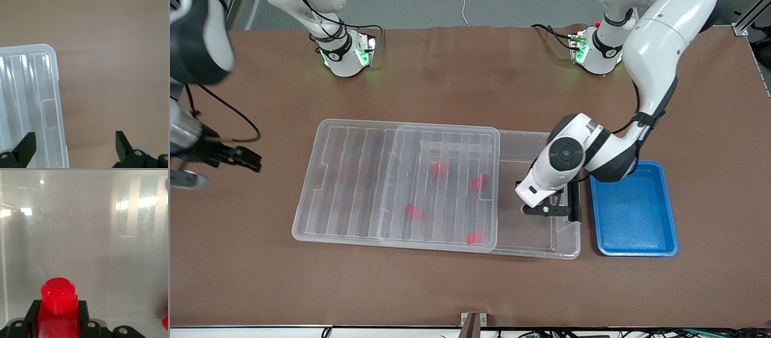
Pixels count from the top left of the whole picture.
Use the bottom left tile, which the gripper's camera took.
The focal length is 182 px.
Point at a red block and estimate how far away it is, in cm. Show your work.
Location: (57, 322)
Edge pixels: (37, 318), (78, 316)
Apparent size = sqrt((78 - 37)^2 + (318 - 316)^2) = 41 px
Actual size: about 2.9 cm
Distance from the camera = focal length * actual size / apparent size = 182 * 2.9 / 41 = 12.9 cm
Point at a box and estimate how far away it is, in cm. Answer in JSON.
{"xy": [60, 228], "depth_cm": 25.0}
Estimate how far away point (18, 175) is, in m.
0.239
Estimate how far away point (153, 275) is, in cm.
25.9
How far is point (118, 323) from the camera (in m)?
0.272
